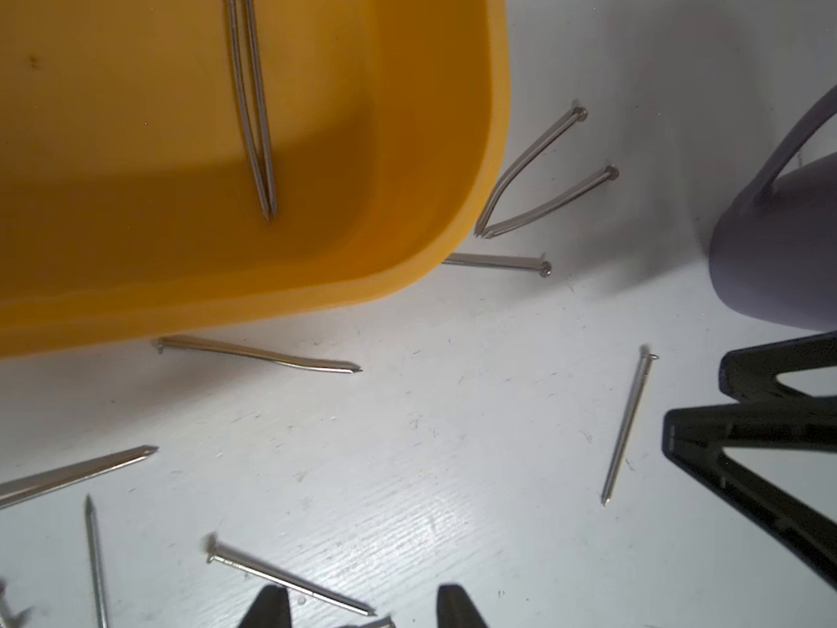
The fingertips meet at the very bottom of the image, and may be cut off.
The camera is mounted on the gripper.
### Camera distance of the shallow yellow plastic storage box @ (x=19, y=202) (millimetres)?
131 mm

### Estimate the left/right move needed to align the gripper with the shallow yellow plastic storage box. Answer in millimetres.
left by 109 mm

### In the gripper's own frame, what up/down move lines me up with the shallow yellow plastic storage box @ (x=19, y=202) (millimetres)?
up by 71 mm

